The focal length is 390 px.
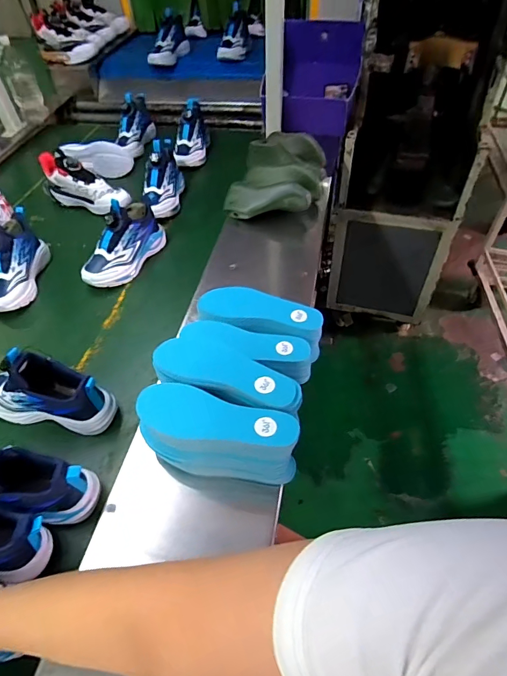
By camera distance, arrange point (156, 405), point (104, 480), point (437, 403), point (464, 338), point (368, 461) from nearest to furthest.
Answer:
point (156, 405), point (104, 480), point (368, 461), point (437, 403), point (464, 338)

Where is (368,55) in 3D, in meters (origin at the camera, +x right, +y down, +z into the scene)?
(0.292, -0.711, 1.065)

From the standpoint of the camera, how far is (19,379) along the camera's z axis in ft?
1.859

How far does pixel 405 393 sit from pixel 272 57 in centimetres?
109.5

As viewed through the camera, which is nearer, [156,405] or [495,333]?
[156,405]

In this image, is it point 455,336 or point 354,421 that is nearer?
point 354,421

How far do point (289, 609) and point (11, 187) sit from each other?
61.00 inches

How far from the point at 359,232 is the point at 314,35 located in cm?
55.9

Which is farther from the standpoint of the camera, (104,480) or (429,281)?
(429,281)

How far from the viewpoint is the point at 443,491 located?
3.788 ft

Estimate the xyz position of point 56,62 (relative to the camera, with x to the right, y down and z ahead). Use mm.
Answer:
(-680, -945, 1443)

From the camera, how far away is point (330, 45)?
123.7cm

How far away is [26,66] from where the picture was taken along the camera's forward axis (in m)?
1.375

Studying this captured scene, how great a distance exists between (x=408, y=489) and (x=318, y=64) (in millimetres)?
1311

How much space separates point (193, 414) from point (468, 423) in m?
1.173

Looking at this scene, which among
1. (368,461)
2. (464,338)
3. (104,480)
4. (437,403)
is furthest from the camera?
(464,338)

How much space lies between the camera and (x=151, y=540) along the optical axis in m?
1.211

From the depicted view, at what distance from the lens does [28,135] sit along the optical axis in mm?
1370

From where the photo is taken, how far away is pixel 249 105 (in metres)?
1.402

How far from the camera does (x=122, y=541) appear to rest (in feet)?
3.931

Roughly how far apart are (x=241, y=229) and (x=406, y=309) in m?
0.786

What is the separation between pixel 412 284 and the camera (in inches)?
54.50

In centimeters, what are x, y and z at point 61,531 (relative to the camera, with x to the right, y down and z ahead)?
(-27.0, 27.3, 53.2)
